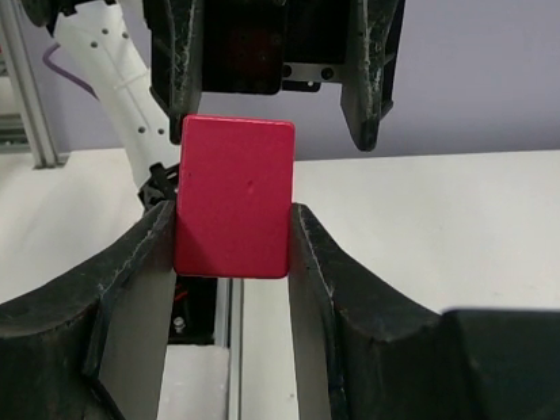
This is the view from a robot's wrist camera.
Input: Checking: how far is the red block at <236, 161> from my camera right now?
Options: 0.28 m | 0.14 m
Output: 0.14 m
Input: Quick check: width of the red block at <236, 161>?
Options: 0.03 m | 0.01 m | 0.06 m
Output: 0.03 m
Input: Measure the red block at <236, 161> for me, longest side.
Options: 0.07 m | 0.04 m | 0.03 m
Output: 0.04 m
